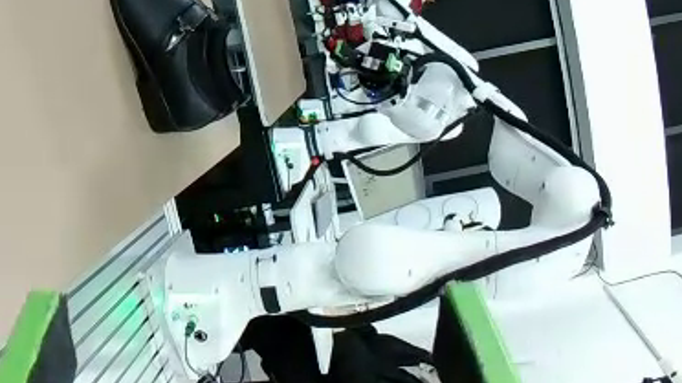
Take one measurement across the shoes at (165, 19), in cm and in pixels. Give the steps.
Real size ≈ 10.8 cm
Opposite edges: (121, 34), (207, 7)
Size in pixels = √((207 − 121)² + (34 − 7)²) = 90 px
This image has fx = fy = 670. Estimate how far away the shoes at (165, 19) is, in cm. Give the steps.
Distance from the camera = focal length × real size ÷ size in pixels = 670 × 10.8 ÷ 90 = 80.4 cm
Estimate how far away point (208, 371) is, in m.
1.07
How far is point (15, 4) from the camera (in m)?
0.54
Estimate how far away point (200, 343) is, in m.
1.03
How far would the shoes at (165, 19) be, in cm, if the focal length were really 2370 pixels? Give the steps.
Distance from the camera = focal length × real size ÷ size in pixels = 2370 × 10.8 ÷ 90 = 284.4 cm
